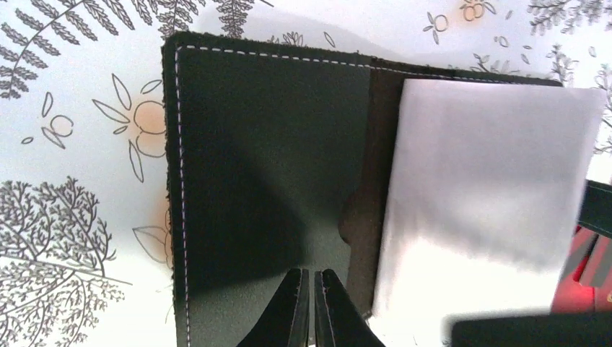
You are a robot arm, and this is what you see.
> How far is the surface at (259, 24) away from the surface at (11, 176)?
~0.085 m
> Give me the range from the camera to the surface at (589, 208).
~0.137 m
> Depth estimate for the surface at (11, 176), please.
~0.090 m
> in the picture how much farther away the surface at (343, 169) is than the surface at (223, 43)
~0.022 m
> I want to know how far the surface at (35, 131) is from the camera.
~0.088 m
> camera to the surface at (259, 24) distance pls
~0.097 m
